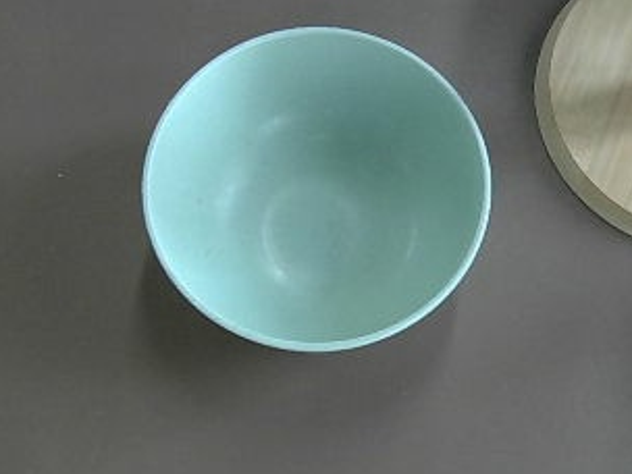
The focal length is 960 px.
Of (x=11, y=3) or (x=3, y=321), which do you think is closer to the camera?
(x=3, y=321)

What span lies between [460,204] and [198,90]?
0.11 m

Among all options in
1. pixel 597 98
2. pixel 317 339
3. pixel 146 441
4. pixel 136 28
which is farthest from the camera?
pixel 136 28

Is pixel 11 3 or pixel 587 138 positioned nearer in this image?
pixel 587 138

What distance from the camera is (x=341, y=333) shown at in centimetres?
37.1

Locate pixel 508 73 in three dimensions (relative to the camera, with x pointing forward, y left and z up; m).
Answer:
(0.450, -0.090, 0.077)

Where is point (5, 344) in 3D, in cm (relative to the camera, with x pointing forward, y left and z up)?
(42.2, 13.0, -4.6)

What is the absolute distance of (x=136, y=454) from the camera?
15.88 inches

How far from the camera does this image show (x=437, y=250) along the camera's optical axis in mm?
387

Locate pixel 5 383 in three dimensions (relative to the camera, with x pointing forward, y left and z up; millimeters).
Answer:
(416, 129, -62)

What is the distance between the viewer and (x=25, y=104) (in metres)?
0.46

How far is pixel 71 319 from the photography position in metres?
0.42

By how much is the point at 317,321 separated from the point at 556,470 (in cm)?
11.8

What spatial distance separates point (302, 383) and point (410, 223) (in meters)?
0.08

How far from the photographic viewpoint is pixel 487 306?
0.41 m

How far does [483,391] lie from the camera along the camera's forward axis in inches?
15.84

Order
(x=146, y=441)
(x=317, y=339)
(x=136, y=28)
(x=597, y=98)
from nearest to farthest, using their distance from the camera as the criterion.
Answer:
1. (x=317, y=339)
2. (x=146, y=441)
3. (x=597, y=98)
4. (x=136, y=28)

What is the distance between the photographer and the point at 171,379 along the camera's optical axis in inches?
16.24

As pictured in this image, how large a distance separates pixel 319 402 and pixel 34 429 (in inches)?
4.62

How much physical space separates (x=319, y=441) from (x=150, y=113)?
0.554 ft

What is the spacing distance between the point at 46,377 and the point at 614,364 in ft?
0.79

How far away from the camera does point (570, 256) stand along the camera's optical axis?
0.42 m
